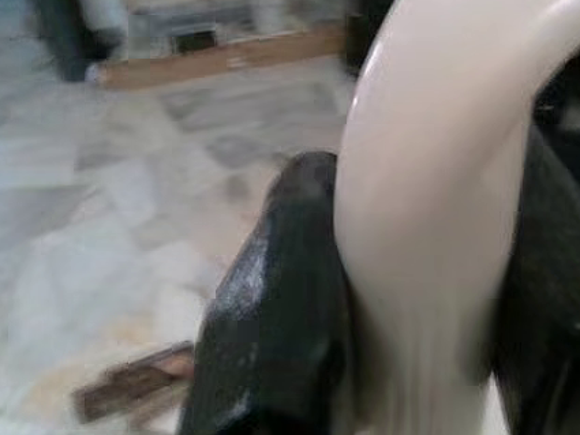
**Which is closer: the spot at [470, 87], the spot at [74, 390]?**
the spot at [470, 87]

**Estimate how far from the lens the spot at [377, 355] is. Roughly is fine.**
around 68 millimeters

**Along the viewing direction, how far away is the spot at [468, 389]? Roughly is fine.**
around 76 millimeters

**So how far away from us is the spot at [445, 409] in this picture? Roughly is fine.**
around 77 millimeters

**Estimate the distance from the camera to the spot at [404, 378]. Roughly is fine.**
around 70 millimeters

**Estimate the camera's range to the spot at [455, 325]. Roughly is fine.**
around 65 millimeters

